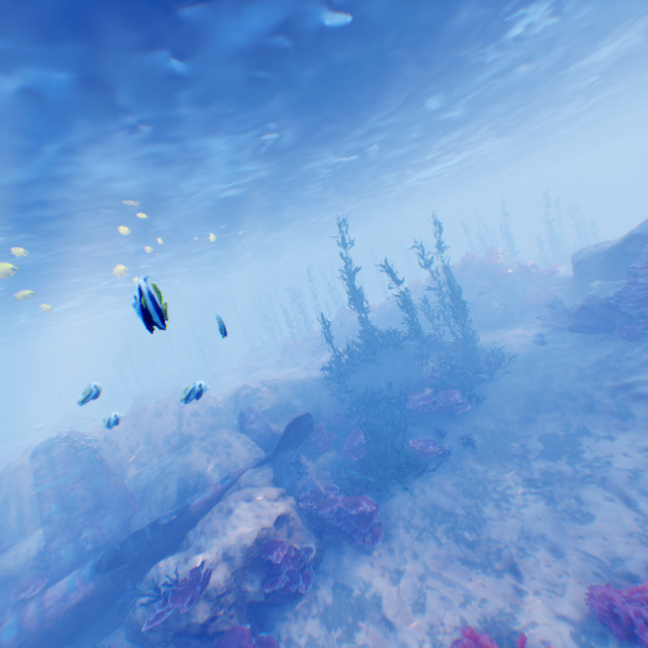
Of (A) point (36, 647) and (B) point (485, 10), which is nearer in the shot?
(A) point (36, 647)

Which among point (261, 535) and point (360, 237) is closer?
point (261, 535)

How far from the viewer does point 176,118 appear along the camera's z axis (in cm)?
1041

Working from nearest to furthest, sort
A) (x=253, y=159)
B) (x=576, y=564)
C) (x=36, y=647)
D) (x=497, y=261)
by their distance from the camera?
(x=576, y=564) → (x=36, y=647) → (x=253, y=159) → (x=497, y=261)

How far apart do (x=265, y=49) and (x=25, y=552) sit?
1769cm

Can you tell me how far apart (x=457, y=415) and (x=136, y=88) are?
14855mm

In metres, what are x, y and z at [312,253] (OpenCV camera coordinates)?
(-2.42, -14.62, 67.31)

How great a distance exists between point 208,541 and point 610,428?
11.7 m

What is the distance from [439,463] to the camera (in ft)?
35.6

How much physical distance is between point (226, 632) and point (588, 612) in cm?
750

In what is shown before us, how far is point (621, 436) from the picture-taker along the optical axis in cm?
884

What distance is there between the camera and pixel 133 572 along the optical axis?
916 centimetres

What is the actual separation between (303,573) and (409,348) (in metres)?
10.4

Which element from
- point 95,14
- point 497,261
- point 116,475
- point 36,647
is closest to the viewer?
point 95,14

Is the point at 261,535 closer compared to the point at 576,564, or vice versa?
the point at 576,564

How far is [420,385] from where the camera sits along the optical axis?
14570 mm

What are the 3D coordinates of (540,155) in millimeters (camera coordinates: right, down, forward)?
(28376, -22130, 42531)

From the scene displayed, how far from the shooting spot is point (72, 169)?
11172 millimetres

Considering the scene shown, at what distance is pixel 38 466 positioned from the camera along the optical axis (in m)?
12.2

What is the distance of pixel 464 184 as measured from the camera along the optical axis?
45.2 meters

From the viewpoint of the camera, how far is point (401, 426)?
1312 cm

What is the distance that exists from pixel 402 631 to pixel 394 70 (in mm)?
16931

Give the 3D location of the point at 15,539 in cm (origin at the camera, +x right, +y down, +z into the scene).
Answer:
(-1168, 815, 1227)
